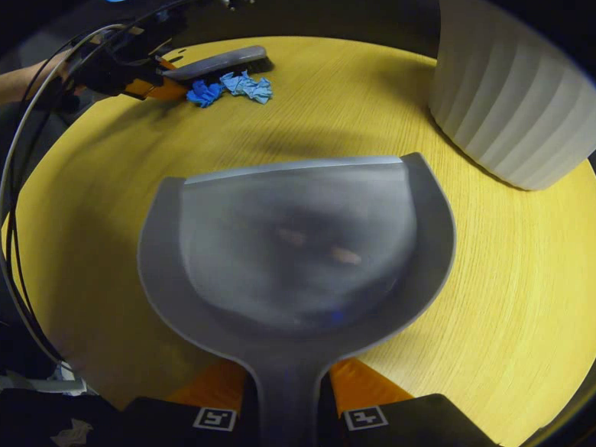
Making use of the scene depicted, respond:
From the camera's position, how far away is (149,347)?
0.144 metres

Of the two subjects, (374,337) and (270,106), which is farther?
(270,106)

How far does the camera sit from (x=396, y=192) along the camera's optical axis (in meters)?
0.167

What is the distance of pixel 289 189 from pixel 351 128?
0.336 ft

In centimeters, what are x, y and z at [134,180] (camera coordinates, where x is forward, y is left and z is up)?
(22.0, 17.6, 5.7)

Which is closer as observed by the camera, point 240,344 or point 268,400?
point 268,400

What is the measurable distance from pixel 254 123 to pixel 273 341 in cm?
22.6

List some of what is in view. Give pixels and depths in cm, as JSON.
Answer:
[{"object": "grey dustpan", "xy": [296, 251], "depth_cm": 16.0}]

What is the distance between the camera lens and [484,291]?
0.447ft

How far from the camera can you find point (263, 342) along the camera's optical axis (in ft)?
0.402

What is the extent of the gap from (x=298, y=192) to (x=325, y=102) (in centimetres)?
14.7

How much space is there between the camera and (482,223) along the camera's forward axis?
0.161m

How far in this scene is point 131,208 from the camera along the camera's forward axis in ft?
0.668

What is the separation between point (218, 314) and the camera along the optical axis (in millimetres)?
142

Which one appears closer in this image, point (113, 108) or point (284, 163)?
point (284, 163)

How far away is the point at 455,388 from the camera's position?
0.106 meters

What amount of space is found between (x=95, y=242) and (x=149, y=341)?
0.138m

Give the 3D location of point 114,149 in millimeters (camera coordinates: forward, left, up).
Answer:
(257, 252, 126)
